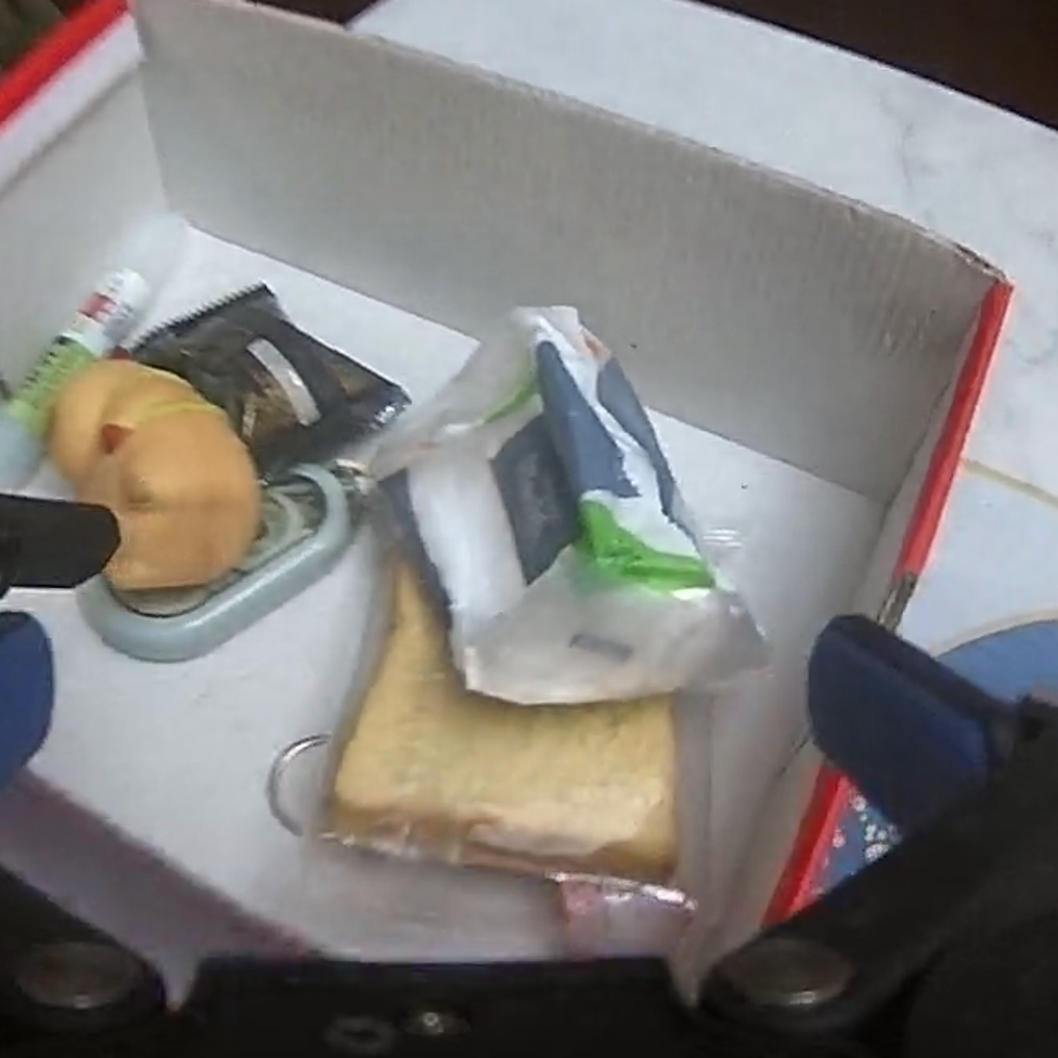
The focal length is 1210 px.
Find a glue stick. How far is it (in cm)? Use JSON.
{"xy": [91, 325], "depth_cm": 39.0}
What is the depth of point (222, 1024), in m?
0.053
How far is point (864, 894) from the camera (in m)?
0.065
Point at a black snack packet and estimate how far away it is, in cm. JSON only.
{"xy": [288, 373], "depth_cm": 35.7}
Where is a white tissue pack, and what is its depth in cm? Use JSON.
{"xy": [577, 535], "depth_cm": 26.2}
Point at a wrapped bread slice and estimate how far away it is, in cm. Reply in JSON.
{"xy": [511, 745], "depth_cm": 27.1}
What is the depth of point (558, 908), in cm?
28.6
